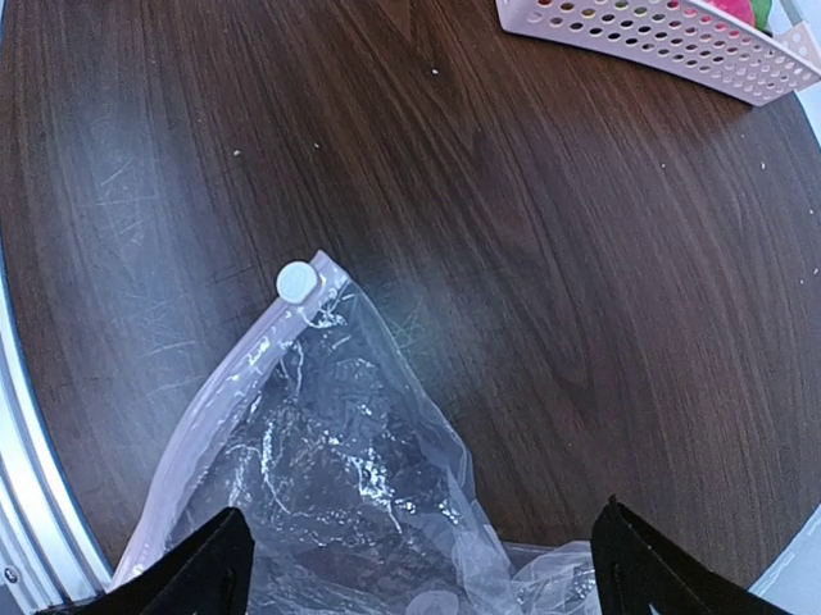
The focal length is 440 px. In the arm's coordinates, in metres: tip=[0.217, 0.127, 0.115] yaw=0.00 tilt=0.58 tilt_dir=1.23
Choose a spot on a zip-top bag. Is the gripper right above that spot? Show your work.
Zip-top bag: pixel (347, 487)
Where the gripper would land: (375, 451)
Error right in the image ≈ -0.014 m
Error up in the image ≈ -0.018 m
Image right, in the arm's axes = (cos(yaw), sin(yaw)) = (cos(0.00), sin(0.00)) = (1.000, 0.000)
Image up, in the arm's axes = (-sin(yaw), cos(yaw)) = (0.000, 1.000)
Move = error right × image right + error up × image up = -0.014 × (1.000, 0.000) + (-0.018) × (0.000, 1.000) = (-0.014, -0.018) m
Goal = tip + move = (0.217, 0.127) + (-0.014, -0.018) = (0.203, 0.109) m
Distance to move = √((-0.014)² + (-0.018)²) = 0.023 m
Lined up (within 0.02 m)? 0.023 ≥ 0.02, so no
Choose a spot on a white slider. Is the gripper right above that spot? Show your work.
White slider: pixel (296, 279)
Where the gripper would land: (375, 451)
Error right in the image ≈ -0.033 m
Error up in the image ≈ 0.072 m
Image right, in the arm's axes = (cos(yaw), sin(yaw)) = (cos(0.00), sin(0.00)) = (1.000, 0.000)
Image up, in the arm's axes = (-sin(yaw), cos(yaw)) = (0.000, 1.000)
Move = error right × image right + error up × image up = -0.033 × (1.000, 0.000) + 0.072 × (0.000, 1.000) = (-0.033, 0.072) m
Goal = tip + move = (0.217, 0.127) + (-0.033, 0.072) = (0.184, 0.199) m
Distance to move = √((-0.033)² + 0.072²) = 0.079 m
Lined up (within 0.02 m)? 0.079 ≥ 0.02, so no
